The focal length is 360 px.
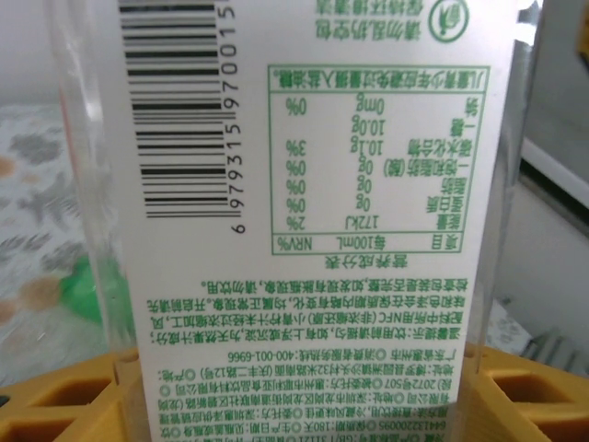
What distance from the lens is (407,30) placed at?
4.5 cm

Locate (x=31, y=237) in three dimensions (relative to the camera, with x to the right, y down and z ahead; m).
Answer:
(-0.289, 0.018, 0.401)

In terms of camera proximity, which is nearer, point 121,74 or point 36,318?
point 121,74

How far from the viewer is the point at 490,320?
604mm

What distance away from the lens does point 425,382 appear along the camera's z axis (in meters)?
0.061

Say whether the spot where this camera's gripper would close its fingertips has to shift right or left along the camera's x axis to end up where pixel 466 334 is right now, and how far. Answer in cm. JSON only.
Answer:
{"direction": "right", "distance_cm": 2.7}

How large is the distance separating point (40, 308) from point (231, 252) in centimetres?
39.3

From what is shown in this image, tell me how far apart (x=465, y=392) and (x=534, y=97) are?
0.733 meters

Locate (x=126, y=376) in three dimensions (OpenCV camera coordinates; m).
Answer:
(-0.028, 0.027, 0.062)

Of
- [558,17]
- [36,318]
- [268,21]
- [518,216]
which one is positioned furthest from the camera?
[518,216]

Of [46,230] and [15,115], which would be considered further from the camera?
[15,115]

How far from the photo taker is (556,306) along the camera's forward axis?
2.304 feet

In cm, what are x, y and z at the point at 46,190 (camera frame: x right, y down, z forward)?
(-30.5, -3.9, 44.9)

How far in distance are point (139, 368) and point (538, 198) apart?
79.6 centimetres

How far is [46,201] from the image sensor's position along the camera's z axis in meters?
0.438

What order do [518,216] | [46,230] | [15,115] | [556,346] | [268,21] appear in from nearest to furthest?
[268,21], [46,230], [15,115], [556,346], [518,216]

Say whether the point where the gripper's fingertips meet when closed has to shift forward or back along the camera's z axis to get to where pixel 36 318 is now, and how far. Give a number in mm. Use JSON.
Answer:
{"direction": "forward", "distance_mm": 255}

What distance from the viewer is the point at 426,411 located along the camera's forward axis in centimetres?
6.2

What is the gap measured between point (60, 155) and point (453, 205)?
565 millimetres

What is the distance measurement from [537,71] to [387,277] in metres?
0.746

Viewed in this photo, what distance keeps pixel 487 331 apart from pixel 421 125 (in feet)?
2.118

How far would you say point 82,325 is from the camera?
1.178 ft

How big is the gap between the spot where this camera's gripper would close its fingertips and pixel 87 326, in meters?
0.344

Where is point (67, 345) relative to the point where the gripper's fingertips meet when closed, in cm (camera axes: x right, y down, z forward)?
(-21.4, 8.4, 24.9)

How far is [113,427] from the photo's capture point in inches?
2.51

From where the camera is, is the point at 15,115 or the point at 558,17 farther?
the point at 558,17

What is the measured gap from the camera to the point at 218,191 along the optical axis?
1.99 inches
